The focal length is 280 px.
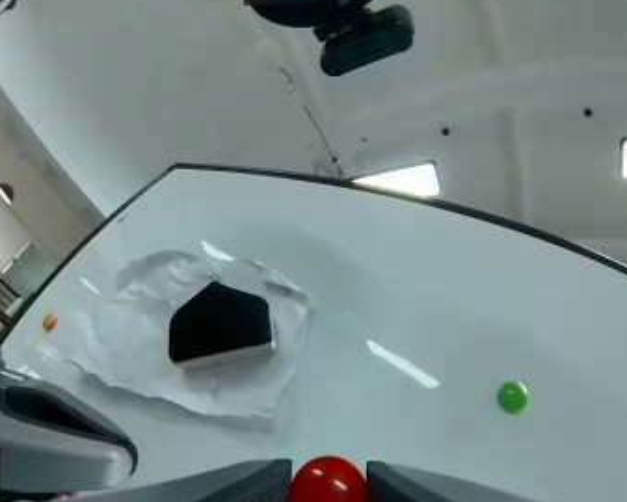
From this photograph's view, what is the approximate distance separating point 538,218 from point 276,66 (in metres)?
2.393

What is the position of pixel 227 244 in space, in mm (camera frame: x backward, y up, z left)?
(-429, 13, 130)

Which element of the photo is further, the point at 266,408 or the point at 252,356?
the point at 252,356

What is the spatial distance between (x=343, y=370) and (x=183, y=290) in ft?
0.778

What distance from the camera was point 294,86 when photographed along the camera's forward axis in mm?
1949

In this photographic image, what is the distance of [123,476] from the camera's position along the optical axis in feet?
0.351

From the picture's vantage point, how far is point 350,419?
222 mm

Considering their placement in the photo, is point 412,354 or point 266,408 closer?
point 266,408

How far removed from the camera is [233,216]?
19.04 inches

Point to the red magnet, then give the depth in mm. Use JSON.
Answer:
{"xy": [330, 491], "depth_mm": 81}

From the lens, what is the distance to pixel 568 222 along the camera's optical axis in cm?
199.8

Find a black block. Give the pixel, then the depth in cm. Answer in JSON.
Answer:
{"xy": [222, 324], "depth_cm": 27.4}

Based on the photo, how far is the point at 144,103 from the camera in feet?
6.778

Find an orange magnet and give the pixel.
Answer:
(51,324)

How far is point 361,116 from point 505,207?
1.480 meters

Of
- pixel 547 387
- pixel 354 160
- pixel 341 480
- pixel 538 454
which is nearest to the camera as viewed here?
pixel 341 480

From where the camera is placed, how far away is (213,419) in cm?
23.3

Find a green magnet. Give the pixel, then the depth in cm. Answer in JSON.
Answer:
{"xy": [512, 396], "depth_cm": 20.8}

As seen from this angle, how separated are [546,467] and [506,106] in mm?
2437

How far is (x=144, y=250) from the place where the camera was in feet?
1.491

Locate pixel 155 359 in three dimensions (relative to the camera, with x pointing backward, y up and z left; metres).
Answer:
(-0.286, -0.117, 0.186)
